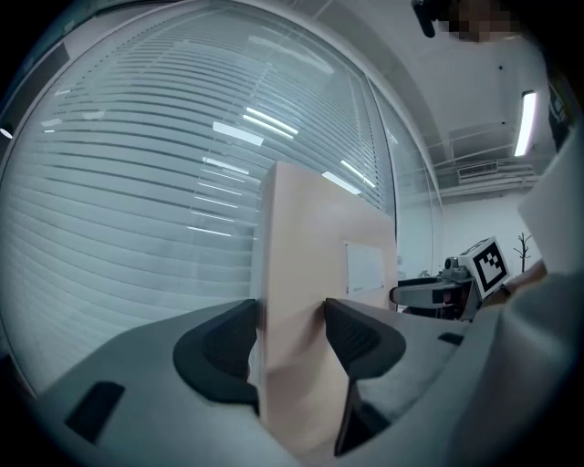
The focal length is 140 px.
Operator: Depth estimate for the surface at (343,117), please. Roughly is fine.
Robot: That's 33 centimetres.
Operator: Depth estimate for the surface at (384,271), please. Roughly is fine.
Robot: That's 14 centimetres.
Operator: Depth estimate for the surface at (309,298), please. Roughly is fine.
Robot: That's 9 centimetres.
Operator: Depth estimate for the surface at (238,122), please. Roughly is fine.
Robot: That's 18 centimetres.
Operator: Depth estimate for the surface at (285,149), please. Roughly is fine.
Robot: That's 22 centimetres.
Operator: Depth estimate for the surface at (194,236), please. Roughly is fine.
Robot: That's 15 centimetres.
